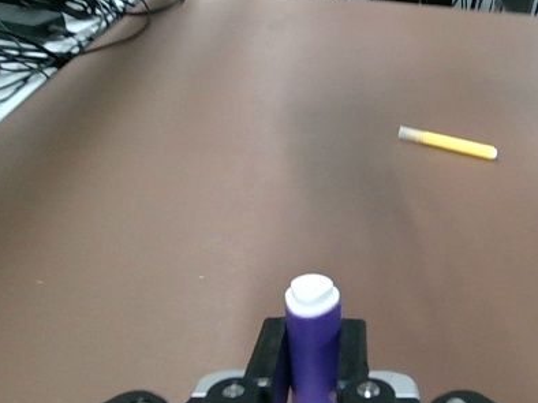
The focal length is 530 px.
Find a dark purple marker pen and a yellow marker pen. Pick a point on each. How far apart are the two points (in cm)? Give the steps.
Dark purple marker pen: at (313, 365), depth ≈ 14.5 cm
Yellow marker pen: at (447, 144), depth ≈ 71.7 cm
Offset in the image plane ≈ 16.1 cm
Depth offset = 71.7 − 14.5 = 57.2 cm
Straight-line distance = √(offset in the image plane² + depth offset²) = √(16.1² + 57.2²) = 59.4 cm
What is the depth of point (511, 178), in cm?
66.6
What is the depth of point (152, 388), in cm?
37.4
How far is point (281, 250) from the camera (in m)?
0.515
